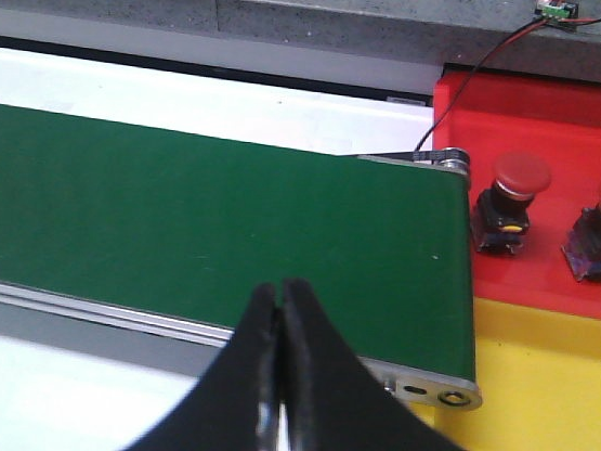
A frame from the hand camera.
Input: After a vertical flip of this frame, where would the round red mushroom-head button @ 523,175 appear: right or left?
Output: right
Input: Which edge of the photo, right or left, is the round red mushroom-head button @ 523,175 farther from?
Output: left
